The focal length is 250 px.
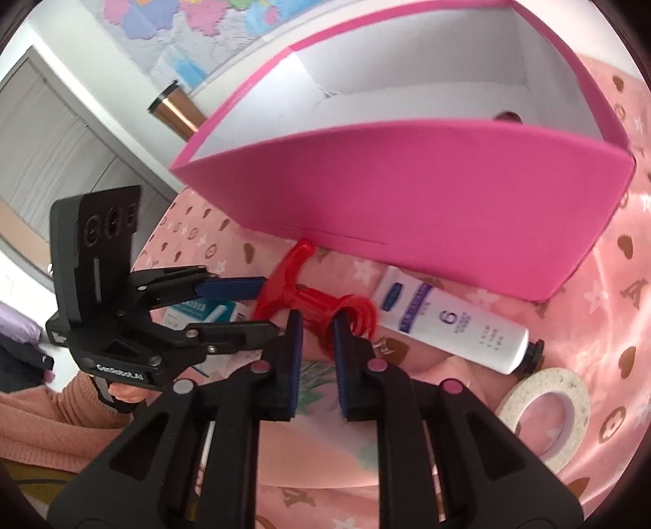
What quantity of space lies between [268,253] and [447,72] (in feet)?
0.926

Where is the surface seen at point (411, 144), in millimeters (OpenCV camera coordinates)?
(26, -31, 61)

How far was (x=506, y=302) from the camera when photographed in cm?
10.6

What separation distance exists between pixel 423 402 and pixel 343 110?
0.321m

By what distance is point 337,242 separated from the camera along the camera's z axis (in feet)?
0.548

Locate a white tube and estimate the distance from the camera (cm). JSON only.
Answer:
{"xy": [448, 322], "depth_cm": 10.6}

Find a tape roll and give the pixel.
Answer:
(545,378)

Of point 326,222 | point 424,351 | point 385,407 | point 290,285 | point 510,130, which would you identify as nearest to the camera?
point 510,130

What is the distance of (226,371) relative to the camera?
6.21 inches

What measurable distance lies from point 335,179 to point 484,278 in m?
0.089

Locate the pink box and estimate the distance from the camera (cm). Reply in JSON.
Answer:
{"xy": [448, 195], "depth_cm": 7.1}

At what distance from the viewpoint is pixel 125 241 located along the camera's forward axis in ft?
0.493

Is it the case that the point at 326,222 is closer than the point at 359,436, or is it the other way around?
the point at 359,436

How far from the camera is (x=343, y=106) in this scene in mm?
290

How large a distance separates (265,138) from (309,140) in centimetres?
22.8

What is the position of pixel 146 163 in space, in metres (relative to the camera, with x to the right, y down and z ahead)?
(-0.968, -0.528, 1.128)

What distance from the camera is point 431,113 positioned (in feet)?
0.659

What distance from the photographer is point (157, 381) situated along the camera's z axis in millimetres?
93

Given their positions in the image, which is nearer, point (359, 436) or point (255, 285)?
point (359, 436)

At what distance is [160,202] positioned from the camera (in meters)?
1.261
